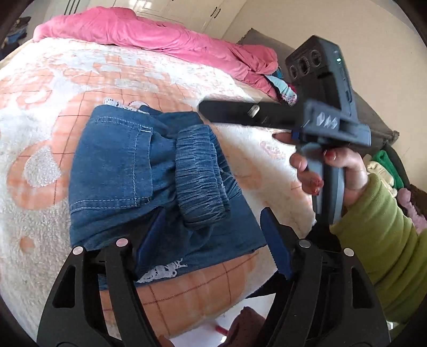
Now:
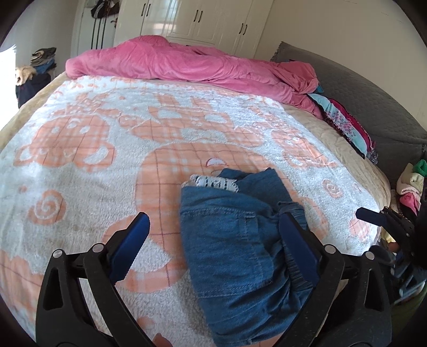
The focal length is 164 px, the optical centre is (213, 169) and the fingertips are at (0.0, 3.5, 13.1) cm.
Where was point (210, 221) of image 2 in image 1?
[100, 129]
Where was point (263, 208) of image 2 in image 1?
[163, 127]
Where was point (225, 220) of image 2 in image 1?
[115, 130]
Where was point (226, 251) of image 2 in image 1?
[103, 158]
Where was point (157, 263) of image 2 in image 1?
[49, 178]
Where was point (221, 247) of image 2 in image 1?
[100, 154]
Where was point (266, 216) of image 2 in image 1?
[166, 136]
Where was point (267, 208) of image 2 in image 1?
[168, 129]
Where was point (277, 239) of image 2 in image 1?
[170, 156]
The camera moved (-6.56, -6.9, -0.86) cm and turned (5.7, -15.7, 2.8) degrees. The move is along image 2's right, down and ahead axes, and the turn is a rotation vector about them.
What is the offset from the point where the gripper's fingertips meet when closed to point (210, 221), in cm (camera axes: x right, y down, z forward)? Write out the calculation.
Match in image 1: (100, 129)
Lens distortion: too large to triangulate
Estimated depth: about 16.3 cm
Right of the camera = (x - centre x) * depth / focal length = (210 - 213) * 16.3 / 164 = -0.3 cm
Down from the camera = (y - centre y) * depth / focal length = (221 - 169) * 16.3 / 164 = 5.2 cm
Offset = (right, down, depth) - fingertips = (-0.3, 5.2, 16.3) - (0.0, 3.5, 13.1) = (-0.3, 1.7, 3.2) cm
If I closed now, would that point be between the fingertips? no
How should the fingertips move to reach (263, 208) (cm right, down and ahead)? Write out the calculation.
Match in image 1: (163, 127)
Lens distortion: small
With the camera's turn undone = (163, 127) rotated by (-5.7, 15.7, -2.8) degrees = (208, 147)
Shift in y = 147 - 208 = -61 px
Pixels from centre = 147 - 169 = -22 px
Depth = (focal length * move down - pixels from centre * move ahead) / shift = (164 * (-6.9) - (-22) * (-0.86)) / (-61) = (-1131.6 - 18.92) / (-61) = -1150.52 / (-61) = 18.9 cm
Right of the camera: about 6.0 cm
Down from the camera: about 4.6 cm
Offset = (right, down, depth) - fingertips = (6.0, 4.6, 18.9) - (0.0, 3.5, 13.1) = (6.0, 1.1, 5.8) cm
If I closed now, would that point be between the fingertips? no
